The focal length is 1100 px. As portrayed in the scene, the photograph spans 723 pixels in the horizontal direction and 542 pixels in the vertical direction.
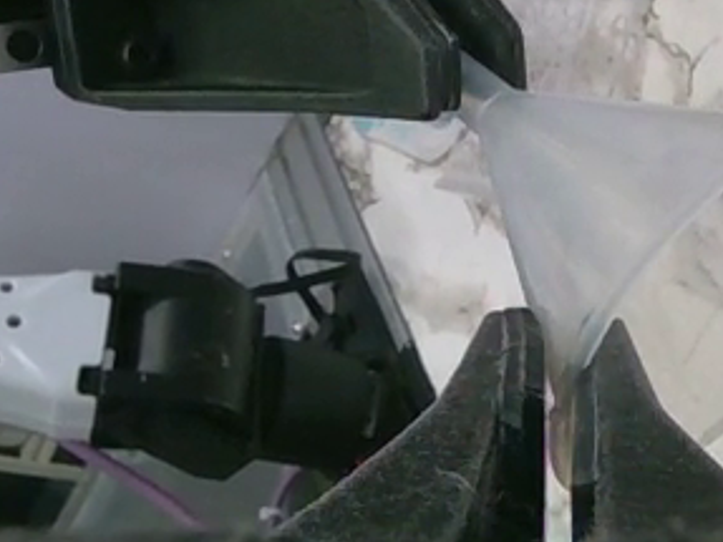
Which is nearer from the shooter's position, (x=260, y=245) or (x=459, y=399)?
(x=459, y=399)

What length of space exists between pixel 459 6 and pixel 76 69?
7.5 centimetres

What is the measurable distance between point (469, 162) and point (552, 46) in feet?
0.262

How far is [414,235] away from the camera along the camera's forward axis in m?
0.616

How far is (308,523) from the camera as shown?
8.3 centimetres

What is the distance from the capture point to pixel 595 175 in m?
0.149

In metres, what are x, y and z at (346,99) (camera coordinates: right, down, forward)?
(-0.002, -0.028, 0.182)

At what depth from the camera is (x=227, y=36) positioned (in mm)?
199

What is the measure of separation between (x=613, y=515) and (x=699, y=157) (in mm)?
78

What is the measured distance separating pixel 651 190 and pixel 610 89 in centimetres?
35.9

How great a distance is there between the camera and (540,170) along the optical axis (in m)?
0.153

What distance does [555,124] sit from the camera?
0.519ft

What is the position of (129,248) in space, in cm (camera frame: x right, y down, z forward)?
(-16.3, -1.8, 85.8)

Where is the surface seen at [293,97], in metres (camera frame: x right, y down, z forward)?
(-0.011, -0.029, 0.189)

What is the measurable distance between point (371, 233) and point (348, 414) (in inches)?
5.51

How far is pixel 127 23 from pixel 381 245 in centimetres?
44.6

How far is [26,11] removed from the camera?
216mm

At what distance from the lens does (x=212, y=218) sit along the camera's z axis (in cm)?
86.1

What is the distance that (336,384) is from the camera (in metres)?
0.563
